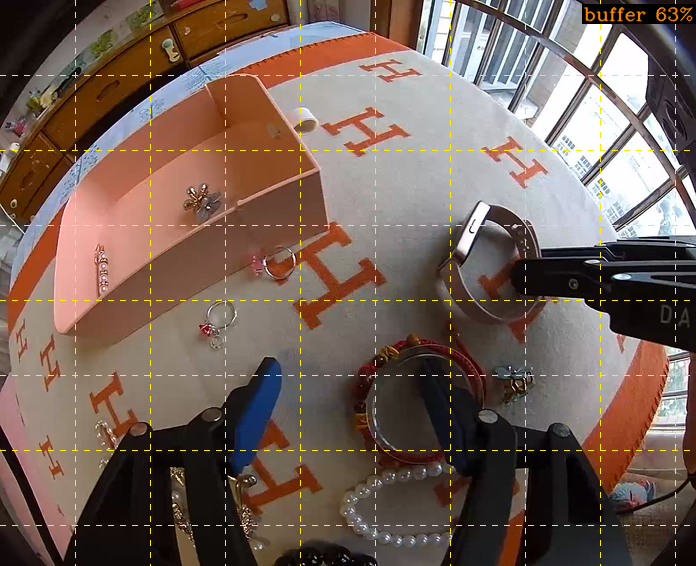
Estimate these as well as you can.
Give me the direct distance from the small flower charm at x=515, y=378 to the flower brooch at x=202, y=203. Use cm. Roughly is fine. 19 cm
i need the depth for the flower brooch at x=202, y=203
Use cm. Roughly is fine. 13 cm
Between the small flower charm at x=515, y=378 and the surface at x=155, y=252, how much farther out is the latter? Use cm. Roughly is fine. 3 cm
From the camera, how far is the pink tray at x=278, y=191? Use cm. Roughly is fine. 10 cm
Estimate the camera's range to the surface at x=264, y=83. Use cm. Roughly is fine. 19 cm
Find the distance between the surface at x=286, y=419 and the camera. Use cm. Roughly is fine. 12 cm
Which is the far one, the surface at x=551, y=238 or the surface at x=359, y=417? the surface at x=551, y=238
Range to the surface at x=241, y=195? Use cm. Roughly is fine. 15 cm
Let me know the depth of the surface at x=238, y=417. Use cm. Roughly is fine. 7 cm
